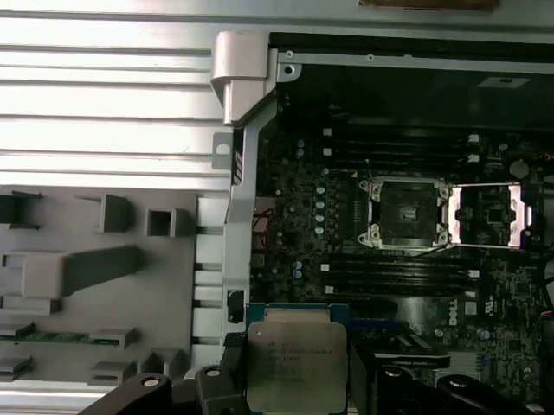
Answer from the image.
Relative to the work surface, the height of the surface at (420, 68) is 17 centimeters.
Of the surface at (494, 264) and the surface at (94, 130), the surface at (94, 130) is lower.
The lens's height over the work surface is 38 centimeters.
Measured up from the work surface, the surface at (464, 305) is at 2 centimeters.
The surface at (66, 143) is 0 centimeters above the work surface.
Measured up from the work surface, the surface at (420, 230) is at 2 centimeters.
